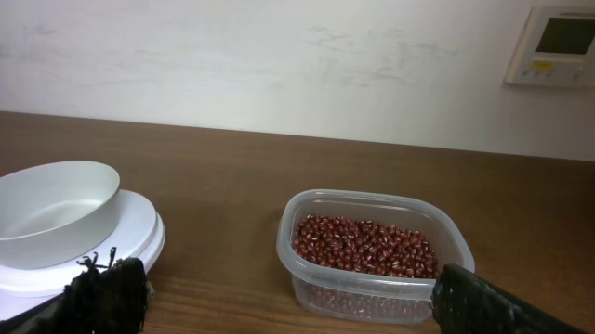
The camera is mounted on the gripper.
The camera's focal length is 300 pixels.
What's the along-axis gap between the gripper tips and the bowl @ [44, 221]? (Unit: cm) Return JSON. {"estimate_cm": 17.7}
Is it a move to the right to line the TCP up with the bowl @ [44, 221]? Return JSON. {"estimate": false}
